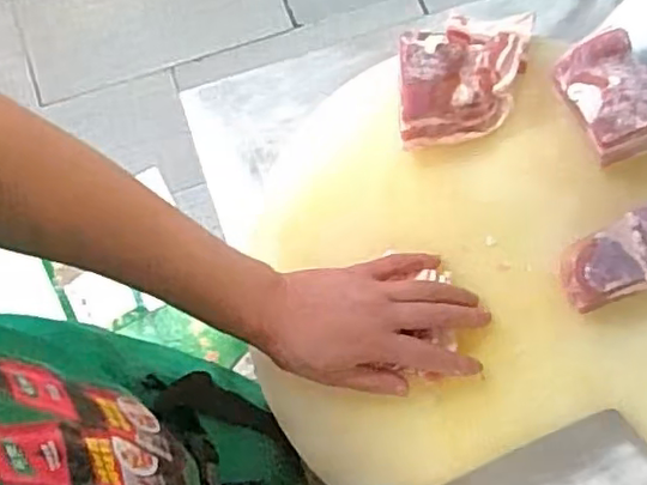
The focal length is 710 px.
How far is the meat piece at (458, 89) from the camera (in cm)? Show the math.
Opposite edges: (398, 60), (525, 60)
Physical span: about 11.1 cm
Span in the image = 525 - 398 = 127 px
Depth = focal length * physical span / span in the image = 710 * 11.1 / 127 = 62.1 cm
